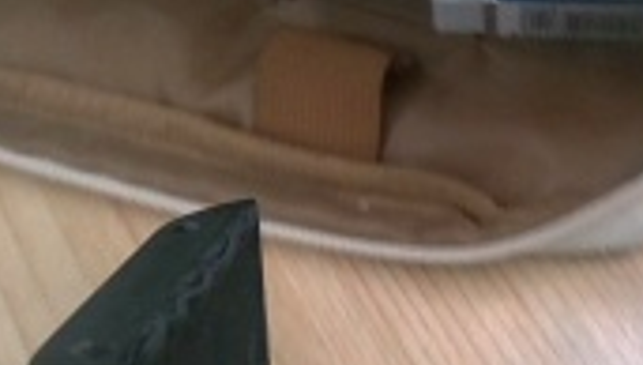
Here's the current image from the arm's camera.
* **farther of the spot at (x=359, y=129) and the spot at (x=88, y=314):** the spot at (x=359, y=129)
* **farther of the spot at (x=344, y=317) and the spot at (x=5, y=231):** the spot at (x=5, y=231)
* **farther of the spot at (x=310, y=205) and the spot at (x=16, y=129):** the spot at (x=16, y=129)
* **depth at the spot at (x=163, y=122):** 16.6cm
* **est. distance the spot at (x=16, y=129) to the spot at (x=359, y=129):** 7.2cm
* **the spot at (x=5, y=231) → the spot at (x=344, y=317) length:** 7.2cm
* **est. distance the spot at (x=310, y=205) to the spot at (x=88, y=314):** 7.8cm
